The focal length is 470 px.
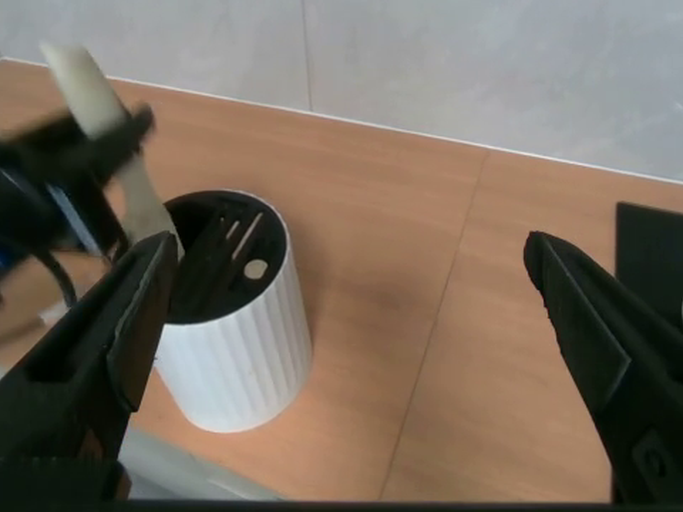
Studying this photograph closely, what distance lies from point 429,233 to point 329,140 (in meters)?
0.259

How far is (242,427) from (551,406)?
33.0 cm

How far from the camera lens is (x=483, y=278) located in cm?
63.2

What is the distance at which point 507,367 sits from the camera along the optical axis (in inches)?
21.25

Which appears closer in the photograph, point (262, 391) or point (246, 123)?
point (262, 391)

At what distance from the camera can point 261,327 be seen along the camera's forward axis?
38.1cm

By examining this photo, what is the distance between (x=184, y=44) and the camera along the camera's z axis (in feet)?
2.746

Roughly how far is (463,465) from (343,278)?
0.273 m

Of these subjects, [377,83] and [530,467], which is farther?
[377,83]

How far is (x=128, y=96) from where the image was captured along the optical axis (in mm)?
923

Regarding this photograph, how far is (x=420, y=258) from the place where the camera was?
0.657 meters

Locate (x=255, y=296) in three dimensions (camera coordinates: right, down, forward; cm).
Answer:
(-6.9, 3.2, 36.5)

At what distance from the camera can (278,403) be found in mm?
482

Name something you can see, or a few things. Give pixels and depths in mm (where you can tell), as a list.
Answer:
- holder (242, 349): 380 mm
- cream handle (101, 107)

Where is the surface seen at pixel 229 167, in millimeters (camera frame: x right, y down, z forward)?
(-195, -155, 800)

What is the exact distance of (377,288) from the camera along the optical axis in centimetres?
62.3

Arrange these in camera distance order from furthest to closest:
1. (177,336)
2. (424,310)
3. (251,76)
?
(251,76) > (424,310) > (177,336)

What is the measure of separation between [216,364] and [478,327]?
1.100 ft
